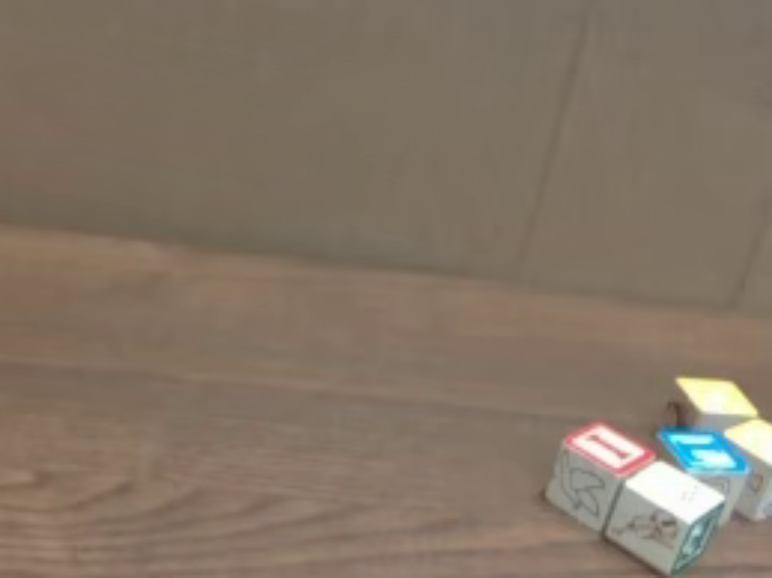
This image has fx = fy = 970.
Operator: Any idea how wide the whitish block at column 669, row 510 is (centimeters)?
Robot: 3.9 cm
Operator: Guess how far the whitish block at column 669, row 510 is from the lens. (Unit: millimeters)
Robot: 373 mm
